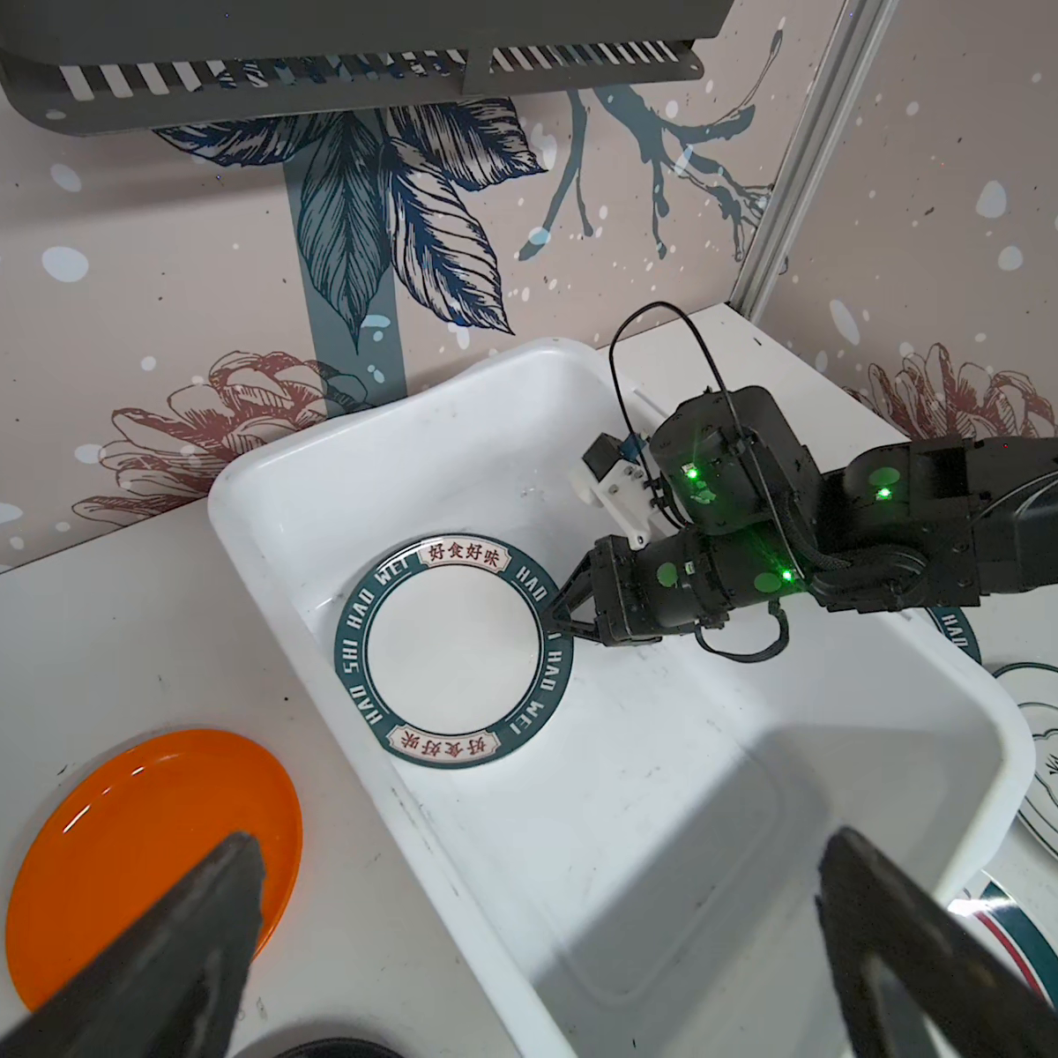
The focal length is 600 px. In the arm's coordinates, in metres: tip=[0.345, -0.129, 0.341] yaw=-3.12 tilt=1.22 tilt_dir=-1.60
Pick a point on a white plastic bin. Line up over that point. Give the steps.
White plastic bin: at (615, 857)
Spot straight below the gripper: (463, 1041)
Offset right in the picture ≈ 0.095 m
Offset up in the picture ≈ 0.088 m
Picture right, in the arm's axes = (cos(yaw), sin(yaw)) = (cos(-3.12), sin(-3.12)) = (-1.000, -0.022)
Picture up, in the arm's axes = (-sin(yaw), cos(yaw)) = (0.022, -1.000)
Move = offset right × picture right + offset up × picture up = 0.095 × (-1.000, -0.022) + 0.088 × (0.022, -1.000) = (-0.093, -0.090) m
Target = tip + move = (0.345, -0.129) + (-0.093, -0.090) = (0.252, -0.219) m
Distance to move = √((-0.093)² + (-0.090)²) = 0.129 m
Lined up to begin with (within 0.02 m)? 0.129 ≥ 0.02, so no
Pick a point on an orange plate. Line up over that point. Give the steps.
Orange plate: at (145, 817)
Spot straight below the gripper: (463, 1041)
Offset right in the picture ≈ -0.204 m
Offset up in the picture ≈ 0.100 m
Picture right, in the arm's axes = (cos(yaw), sin(yaw)) = (cos(-3.12), sin(-3.12)) = (-1.000, -0.022)
Picture up, in the arm's axes = (-sin(yaw), cos(yaw)) = (0.022, -1.000)
Move = offset right × picture right + offset up × picture up = -0.204 × (-1.000, -0.022) + 0.100 × (0.022, -1.000) = (0.206, -0.096) m
Target = tip + move = (0.345, -0.129) + (0.206, -0.096) = (0.551, -0.225) m
Distance to move = √(0.206² + (-0.096)²) = 0.227 m
Lined up to begin with (within 0.02 m)? 0.227 ≥ 0.02, so no
